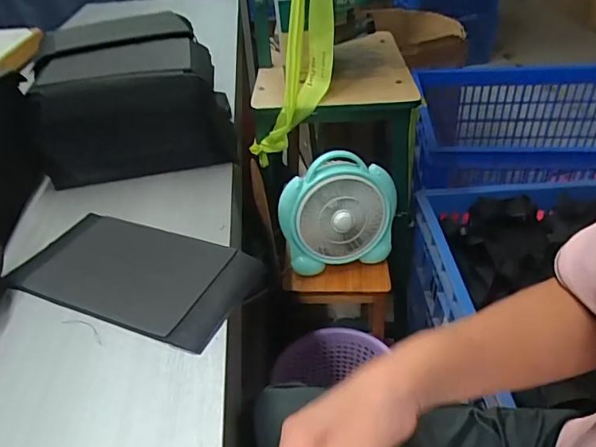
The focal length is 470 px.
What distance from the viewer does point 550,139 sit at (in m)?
1.772

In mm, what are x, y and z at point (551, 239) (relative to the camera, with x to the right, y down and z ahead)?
(536, 34, 1008)

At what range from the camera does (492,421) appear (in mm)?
472

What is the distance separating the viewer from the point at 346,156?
924 mm

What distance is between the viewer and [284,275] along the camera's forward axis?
0.978 meters

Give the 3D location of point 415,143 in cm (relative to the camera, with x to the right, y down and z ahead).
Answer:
(39.1, -26.7, 158.6)

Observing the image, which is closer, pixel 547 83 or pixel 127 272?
pixel 127 272

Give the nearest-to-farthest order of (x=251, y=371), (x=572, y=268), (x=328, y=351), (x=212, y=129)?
1. (x=572, y=268)
2. (x=212, y=129)
3. (x=251, y=371)
4. (x=328, y=351)

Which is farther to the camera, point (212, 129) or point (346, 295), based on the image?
point (346, 295)

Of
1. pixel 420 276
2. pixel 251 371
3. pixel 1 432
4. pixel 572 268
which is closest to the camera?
pixel 572 268

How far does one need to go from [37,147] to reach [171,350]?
0.413 meters

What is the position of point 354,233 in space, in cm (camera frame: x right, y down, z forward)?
(11.6, 2.0, 97.9)

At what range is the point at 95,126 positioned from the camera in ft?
2.292

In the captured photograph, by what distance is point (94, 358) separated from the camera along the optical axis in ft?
1.606

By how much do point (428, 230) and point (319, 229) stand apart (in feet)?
0.882

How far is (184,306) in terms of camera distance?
0.528m

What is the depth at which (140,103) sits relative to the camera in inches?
26.78

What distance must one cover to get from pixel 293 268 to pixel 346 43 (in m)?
0.515

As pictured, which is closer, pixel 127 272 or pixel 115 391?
pixel 115 391

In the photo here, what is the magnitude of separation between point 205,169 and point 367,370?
1.676 ft

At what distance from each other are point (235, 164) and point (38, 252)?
323 millimetres

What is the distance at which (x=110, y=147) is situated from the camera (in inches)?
28.50

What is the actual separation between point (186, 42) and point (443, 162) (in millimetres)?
774
